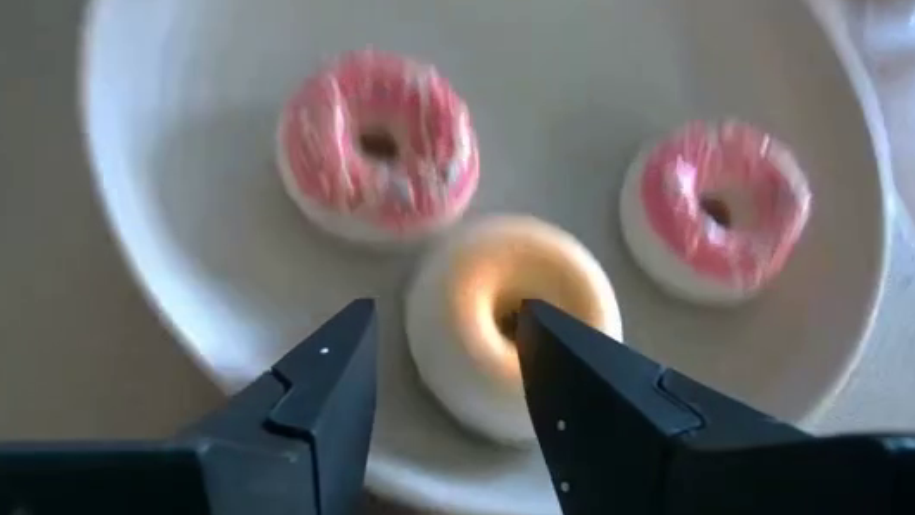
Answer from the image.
the orange mini donut near (510,263) distance to camera = 12.9 centimeters.
TCP-closest the pink mini donut near (377,130) or the plate near (610,25) = The pink mini donut.
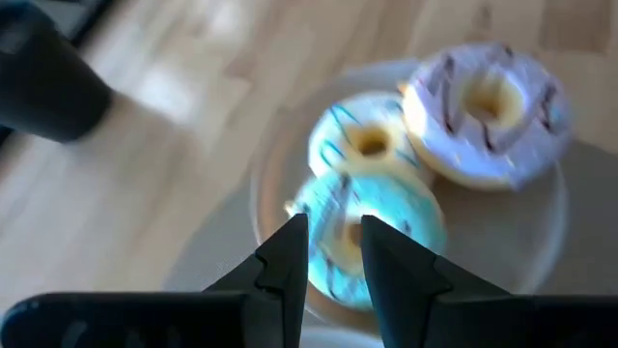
the pink mini donut distance to camera = 16.5 centimeters.
